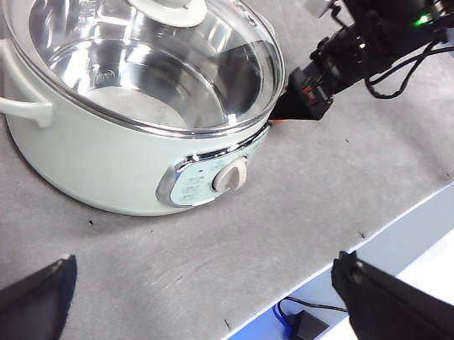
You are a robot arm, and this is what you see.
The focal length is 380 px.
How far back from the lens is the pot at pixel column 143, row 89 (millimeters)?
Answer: 457 millimeters.
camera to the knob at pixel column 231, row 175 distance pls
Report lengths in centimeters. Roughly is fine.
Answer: 33 centimeters.
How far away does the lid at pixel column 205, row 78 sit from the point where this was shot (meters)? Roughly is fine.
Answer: 0.44 meters.
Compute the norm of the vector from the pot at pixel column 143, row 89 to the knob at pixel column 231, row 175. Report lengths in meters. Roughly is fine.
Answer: 0.19 meters.
